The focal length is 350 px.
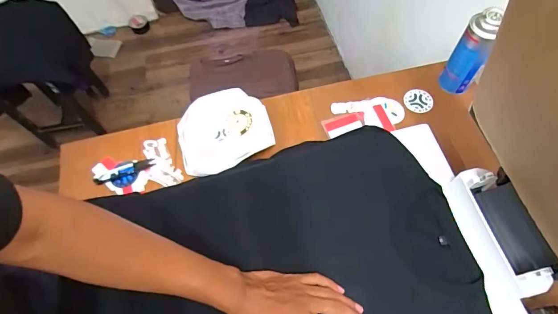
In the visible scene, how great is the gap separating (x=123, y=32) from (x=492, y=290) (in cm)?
214.8

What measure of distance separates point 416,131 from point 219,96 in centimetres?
39.4

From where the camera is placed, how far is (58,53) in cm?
125.5

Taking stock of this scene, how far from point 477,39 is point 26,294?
0.780 meters

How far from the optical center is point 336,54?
1.943m

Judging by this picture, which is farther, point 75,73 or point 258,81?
point 75,73

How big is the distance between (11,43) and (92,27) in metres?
0.781

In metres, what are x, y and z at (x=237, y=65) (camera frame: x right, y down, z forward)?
(-0.139, -0.303, 1.170)

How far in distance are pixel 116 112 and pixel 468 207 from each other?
1716mm

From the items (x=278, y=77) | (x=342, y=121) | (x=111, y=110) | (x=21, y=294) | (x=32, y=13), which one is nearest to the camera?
(x=21, y=294)

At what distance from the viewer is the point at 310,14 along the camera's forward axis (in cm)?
212.4

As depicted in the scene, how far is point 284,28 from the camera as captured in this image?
79.37 inches

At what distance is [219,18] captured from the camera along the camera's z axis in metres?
2.021

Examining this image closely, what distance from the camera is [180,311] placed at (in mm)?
489

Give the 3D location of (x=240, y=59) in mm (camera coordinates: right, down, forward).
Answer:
(-127, -325, 1171)

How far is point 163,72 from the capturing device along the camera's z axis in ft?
6.002

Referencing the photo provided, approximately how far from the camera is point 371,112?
2.474 ft

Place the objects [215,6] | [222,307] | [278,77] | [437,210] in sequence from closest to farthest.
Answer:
1. [222,307]
2. [437,210]
3. [278,77]
4. [215,6]

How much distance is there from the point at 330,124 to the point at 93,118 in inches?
55.32

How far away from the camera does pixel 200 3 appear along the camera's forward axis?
2017mm

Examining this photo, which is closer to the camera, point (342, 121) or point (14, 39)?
point (342, 121)

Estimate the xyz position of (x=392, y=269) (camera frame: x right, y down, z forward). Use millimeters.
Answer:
(161, 159, 501)
